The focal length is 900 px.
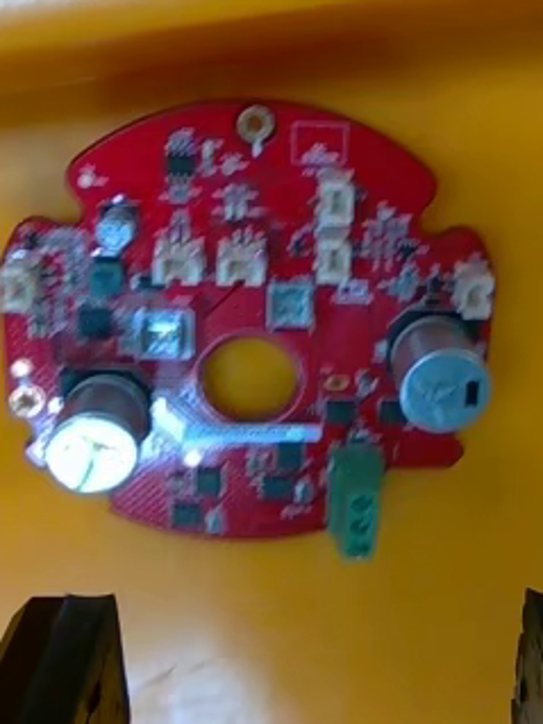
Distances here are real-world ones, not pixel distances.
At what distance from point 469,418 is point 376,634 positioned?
0.213ft

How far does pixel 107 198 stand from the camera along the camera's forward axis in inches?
6.27

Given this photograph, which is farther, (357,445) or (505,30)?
(357,445)

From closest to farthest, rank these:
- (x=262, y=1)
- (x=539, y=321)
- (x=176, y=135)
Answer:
(x=262, y=1) < (x=176, y=135) < (x=539, y=321)

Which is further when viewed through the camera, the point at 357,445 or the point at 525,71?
the point at 357,445

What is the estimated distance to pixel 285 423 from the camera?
181mm

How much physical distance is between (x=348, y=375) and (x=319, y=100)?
5.3 centimetres

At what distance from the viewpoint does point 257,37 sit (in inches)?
4.91

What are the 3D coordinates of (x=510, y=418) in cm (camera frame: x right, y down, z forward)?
(5.0, 1.2, 18.7)

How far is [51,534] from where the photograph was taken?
194mm

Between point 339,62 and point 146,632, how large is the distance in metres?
0.125

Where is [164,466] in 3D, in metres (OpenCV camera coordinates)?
(-0.021, 0.020, 0.185)

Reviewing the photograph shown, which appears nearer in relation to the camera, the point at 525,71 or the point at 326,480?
the point at 525,71

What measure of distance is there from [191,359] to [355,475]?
0.038 metres

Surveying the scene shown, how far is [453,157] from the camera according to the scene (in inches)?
6.63

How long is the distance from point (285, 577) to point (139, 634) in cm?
3.3

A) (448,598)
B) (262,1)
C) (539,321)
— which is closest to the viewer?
(262,1)

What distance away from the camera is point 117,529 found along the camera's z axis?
0.194m

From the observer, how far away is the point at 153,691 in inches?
8.15

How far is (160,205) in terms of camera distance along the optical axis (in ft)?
0.524

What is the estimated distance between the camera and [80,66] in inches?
5.15

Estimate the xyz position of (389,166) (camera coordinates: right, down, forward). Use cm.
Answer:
(2.1, -3.5, 15.7)

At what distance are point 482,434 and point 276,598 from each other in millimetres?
56
